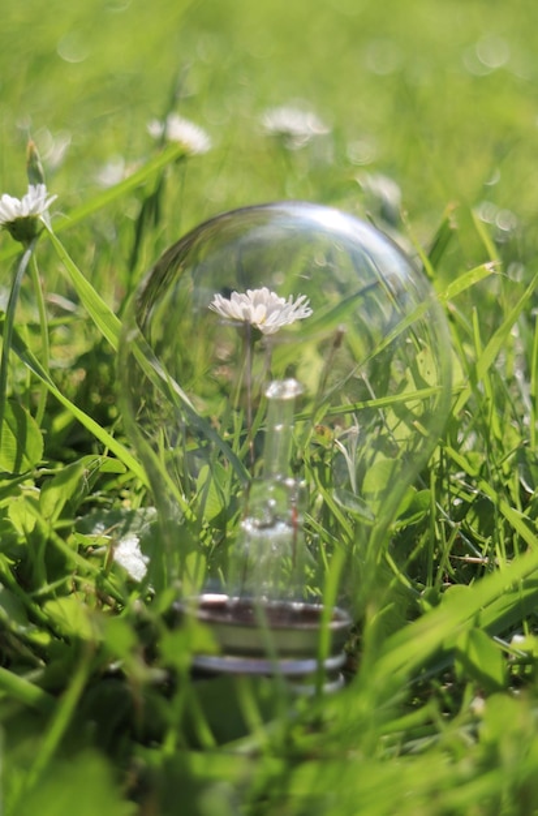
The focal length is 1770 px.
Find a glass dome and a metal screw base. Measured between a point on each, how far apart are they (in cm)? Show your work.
Glass dome: at (282, 336), depth ≈ 31.8 cm
Metal screw base: at (272, 640), depth ≈ 27.2 cm
Gap in the image plane ≈ 4.9 cm
Depth gap = 31.8 - 27.2 = 4.6 cm
Total distance = √(gap in the image plane² + depth gap²) = √(4.9² + 4.6²) = 6.7 cm
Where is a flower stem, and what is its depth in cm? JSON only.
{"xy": [42, 336], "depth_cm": 34.6}
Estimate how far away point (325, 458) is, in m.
0.317
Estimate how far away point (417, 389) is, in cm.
32.3
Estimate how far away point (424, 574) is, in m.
0.331
